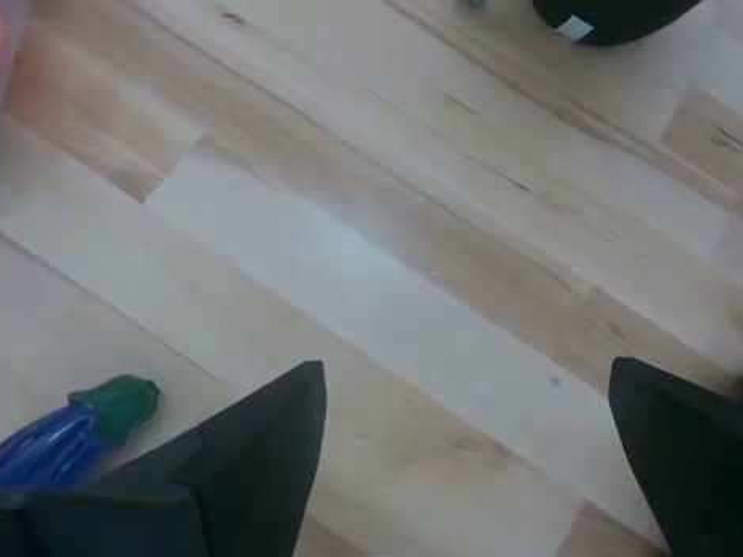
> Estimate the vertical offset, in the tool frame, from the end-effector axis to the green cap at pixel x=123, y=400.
down 5.3 cm
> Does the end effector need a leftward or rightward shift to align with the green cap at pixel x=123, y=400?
left
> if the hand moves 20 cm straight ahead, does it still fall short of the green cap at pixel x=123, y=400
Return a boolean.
false
